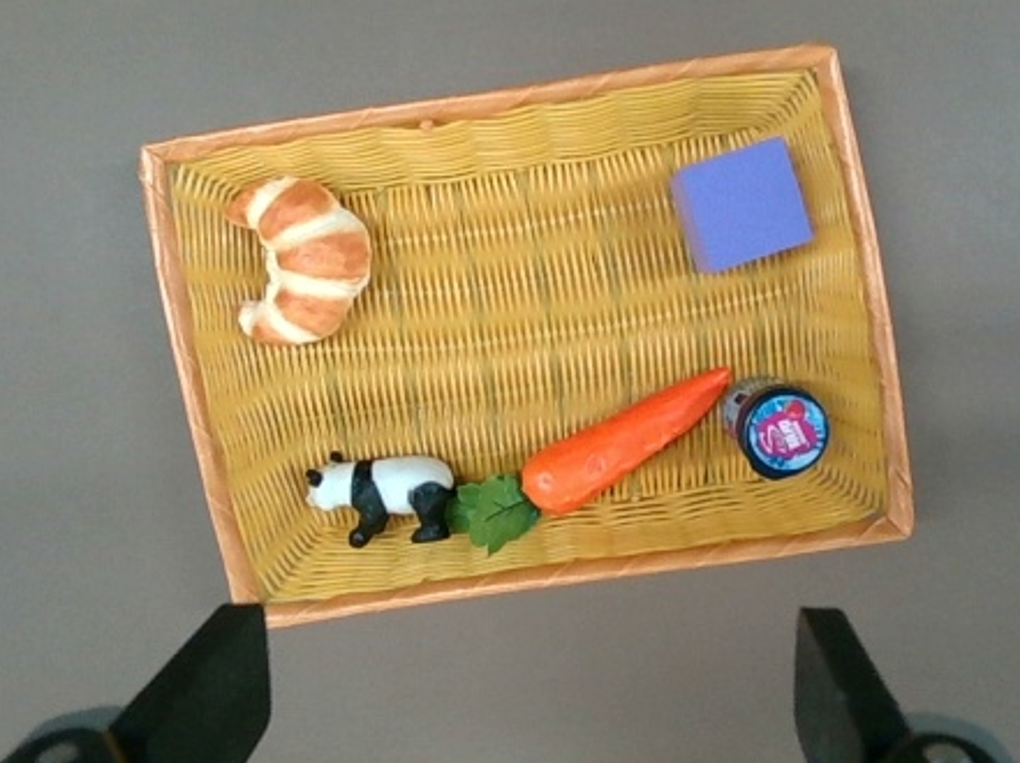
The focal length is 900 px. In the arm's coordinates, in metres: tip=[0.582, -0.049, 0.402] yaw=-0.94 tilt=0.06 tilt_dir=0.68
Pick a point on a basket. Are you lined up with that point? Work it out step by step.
Basket: pixel (537, 299)
Spot straight below the gripper: (575, 403)
Offset right in the picture ≈ -0.022 m
Offset up in the picture ≈ 0.066 m
Picture right, in the arm's axes = (cos(yaw), sin(yaw)) = (cos(-0.94), sin(-0.94)) = (0.590, -0.808)
Picture up, in the arm's axes = (-sin(yaw), cos(yaw)) = (0.808, 0.590)
Move = offset right × picture right + offset up × picture up = -0.022 × (0.590, -0.808) + 0.066 × (0.808, 0.590) = (0.040, 0.057) m
Goal = tip + move = (0.582, -0.049) + (0.040, 0.057) = (0.622, 0.008) m
Distance to move = √(0.040² + 0.057²) = 0.070 m
Lined up (within 0.02 m)? 0.070 ≥ 0.02, so no
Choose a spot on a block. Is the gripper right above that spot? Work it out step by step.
Block: pixel (743, 209)
Spot straight below the gripper: (575, 403)
Offset right in the picture ≈ 0.096 m
Offset up in the picture ≈ 0.113 m
Picture right, in the arm's axes = (cos(yaw), sin(yaw)) = (cos(-0.94), sin(-0.94)) = (0.590, -0.808)
Picture up, in the arm's axes = (-sin(yaw), cos(yaw)) = (0.808, 0.590)
Move = offset right × picture right + offset up × picture up = 0.096 × (0.590, -0.808) + 0.113 × (0.808, 0.590) = (0.148, -0.011) m
Goal = tip + move = (0.582, -0.049) + (0.148, -0.011) = (0.730, -0.060) m
Distance to move = √(0.148² + (-0.011)²) = 0.148 m
Lined up (within 0.02 m)? 0.148 ≥ 0.02, so no
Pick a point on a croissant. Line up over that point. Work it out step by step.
Croissant: pixel (315, 241)
Spot straight below the gripper: (575, 403)
Offset right in the picture ≈ -0.145 m
Offset up in the picture ≈ 0.101 m
Picture right, in the arm's axes = (cos(yaw), sin(yaw)) = (cos(-0.94), sin(-0.94)) = (0.590, -0.808)
Picture up, in the arm's axes = (-sin(yaw), cos(yaw)) = (0.808, 0.590)
Move = offset right × picture right + offset up × picture up = -0.145 × (0.590, -0.808) + 0.101 × (0.808, 0.590) = (-0.004, 0.177) m
Goal = tip + move = (0.582, -0.049) + (-0.004, 0.177) = (0.578, 0.128) m
Distance to move = √((-0.004)² + 0.177²) = 0.177 m
Lined up before moving (within 0.02 m)? 0.177 ≥ 0.02, so no
